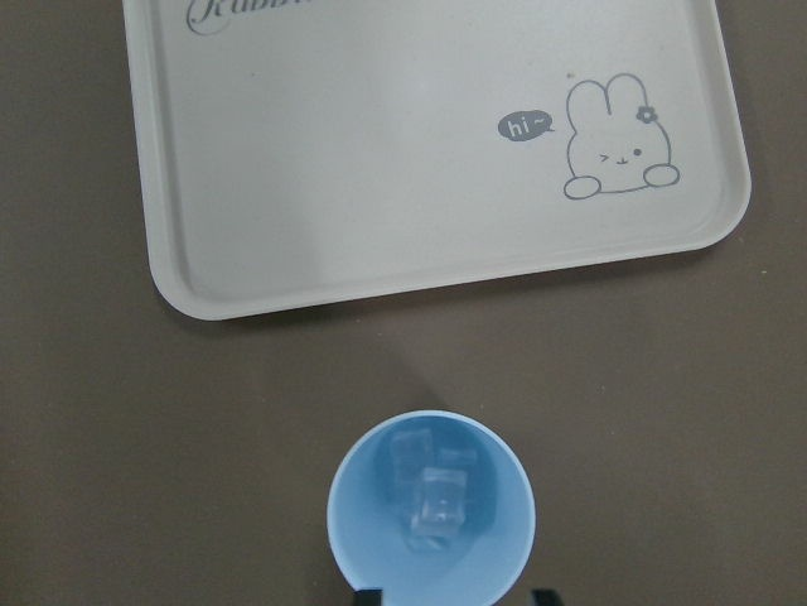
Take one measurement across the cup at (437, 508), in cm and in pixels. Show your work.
Actual size: about 7.9 cm
Edges: (328, 508), (535, 508)
Size in the image = 535 - 328 = 207 px
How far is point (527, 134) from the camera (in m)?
0.311
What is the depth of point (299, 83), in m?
0.319
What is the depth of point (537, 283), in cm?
30.5
